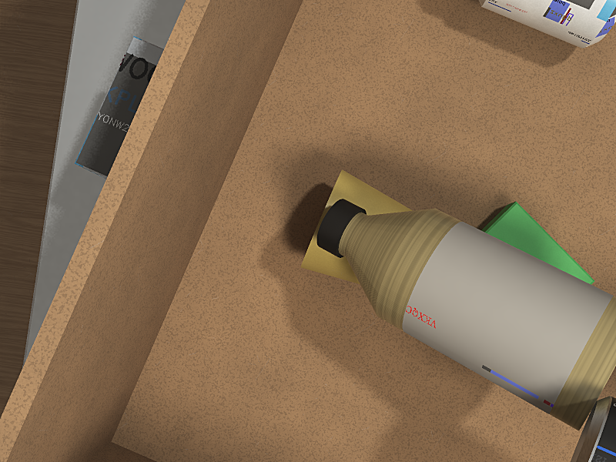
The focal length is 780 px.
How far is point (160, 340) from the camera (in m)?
0.508
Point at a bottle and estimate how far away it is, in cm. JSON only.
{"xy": [482, 303], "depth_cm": 36.8}
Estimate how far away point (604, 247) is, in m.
0.510
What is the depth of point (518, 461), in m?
0.502
